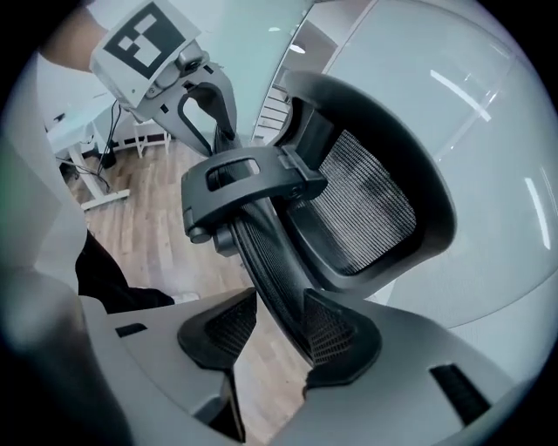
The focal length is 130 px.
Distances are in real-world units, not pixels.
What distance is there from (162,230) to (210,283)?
0.53 meters

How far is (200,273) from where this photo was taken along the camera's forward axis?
77.6 centimetres

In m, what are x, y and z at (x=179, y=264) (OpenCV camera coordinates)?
(-0.675, 0.280, 0.732)

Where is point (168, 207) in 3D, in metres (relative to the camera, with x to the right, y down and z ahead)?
(-0.904, -0.120, 0.878)

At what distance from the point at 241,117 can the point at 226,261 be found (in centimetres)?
188.8

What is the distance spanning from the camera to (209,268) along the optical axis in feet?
2.69

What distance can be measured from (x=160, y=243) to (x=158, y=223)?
0.564ft

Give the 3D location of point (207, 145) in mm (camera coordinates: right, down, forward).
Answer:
(-104, -109, 158)

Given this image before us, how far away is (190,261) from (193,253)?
0.06 m

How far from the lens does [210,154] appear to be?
16.8 centimetres

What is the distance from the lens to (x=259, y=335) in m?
0.71

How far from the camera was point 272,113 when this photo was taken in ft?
6.00

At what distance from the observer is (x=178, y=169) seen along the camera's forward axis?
1.09 meters

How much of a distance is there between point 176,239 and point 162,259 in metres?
0.17

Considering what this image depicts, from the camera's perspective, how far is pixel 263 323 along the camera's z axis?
2.480ft

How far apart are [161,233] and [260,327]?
0.95m

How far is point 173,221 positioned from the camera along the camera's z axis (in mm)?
846

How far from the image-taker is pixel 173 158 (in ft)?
3.66
